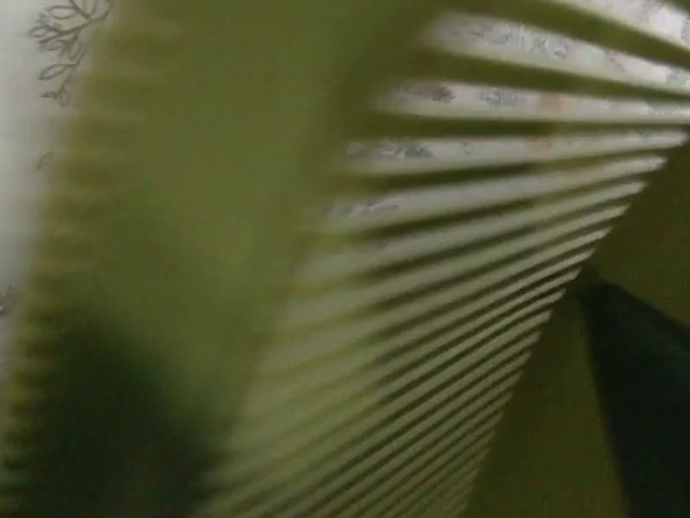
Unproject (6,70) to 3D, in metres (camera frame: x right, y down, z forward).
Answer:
(-0.054, -0.031, 0.113)

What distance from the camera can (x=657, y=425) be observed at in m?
0.103

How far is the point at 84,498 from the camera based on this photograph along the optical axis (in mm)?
92

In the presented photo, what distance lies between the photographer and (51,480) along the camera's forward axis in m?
0.084

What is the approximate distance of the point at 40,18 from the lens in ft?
0.371

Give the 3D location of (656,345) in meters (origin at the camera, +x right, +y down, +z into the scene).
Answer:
(0.049, 0.014, 0.103)

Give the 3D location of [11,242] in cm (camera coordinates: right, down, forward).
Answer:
(-5.7, -0.3, 12.3)

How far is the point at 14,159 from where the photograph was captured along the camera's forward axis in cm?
11.9

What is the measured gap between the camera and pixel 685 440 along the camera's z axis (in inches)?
3.62

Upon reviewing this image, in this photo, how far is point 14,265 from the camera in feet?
0.411

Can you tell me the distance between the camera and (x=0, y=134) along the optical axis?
0.116 meters

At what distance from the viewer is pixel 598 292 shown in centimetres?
13.7
